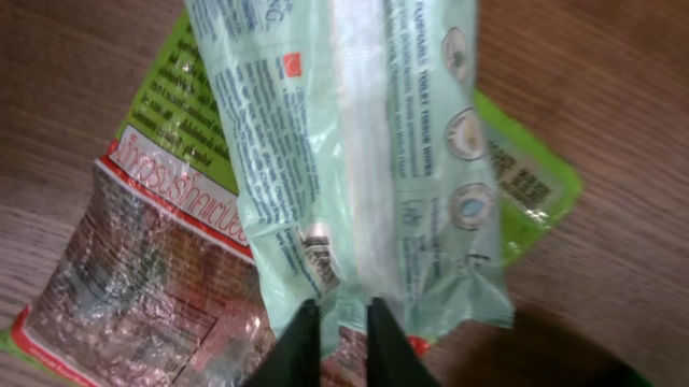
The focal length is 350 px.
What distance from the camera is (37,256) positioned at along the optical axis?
12.9 cm

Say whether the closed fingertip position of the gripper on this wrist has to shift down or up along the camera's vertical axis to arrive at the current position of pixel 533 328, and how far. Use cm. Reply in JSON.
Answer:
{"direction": "down", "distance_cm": 2.3}

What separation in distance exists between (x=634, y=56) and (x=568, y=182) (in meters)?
0.047

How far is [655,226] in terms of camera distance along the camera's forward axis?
0.136 metres

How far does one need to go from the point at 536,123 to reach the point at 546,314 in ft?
0.264

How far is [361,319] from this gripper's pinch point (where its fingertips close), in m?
0.010

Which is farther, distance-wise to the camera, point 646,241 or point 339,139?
point 646,241

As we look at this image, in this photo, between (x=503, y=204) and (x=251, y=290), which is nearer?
(x=251, y=290)

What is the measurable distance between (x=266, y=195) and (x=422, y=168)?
0.129 ft

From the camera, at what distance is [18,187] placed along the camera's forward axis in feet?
0.400

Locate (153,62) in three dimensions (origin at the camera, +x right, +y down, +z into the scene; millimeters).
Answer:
(-62, -42, 112)

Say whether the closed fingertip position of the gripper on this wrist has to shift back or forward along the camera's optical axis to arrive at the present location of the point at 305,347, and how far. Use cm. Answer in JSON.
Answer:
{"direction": "back", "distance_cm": 2.7}

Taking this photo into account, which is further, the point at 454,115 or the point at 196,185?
the point at 196,185

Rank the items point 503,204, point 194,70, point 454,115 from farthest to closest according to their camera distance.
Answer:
point 503,204, point 194,70, point 454,115

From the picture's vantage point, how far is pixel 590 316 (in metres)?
0.146

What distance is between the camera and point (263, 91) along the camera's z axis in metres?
0.083

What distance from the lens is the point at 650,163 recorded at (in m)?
0.129

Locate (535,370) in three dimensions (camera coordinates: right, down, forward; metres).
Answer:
(0.084, 0.078, 0.153)

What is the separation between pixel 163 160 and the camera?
0.106 m

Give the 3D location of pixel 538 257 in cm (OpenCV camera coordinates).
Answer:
(7.7, 2.5, 13.8)

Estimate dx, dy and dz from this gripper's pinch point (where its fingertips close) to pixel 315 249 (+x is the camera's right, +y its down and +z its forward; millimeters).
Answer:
(-7, -19, 0)

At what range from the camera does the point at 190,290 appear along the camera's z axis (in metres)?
0.109

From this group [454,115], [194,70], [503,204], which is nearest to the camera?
[454,115]

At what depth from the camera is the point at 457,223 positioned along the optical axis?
8.8 centimetres

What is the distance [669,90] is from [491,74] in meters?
0.065

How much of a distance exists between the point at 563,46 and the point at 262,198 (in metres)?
0.111
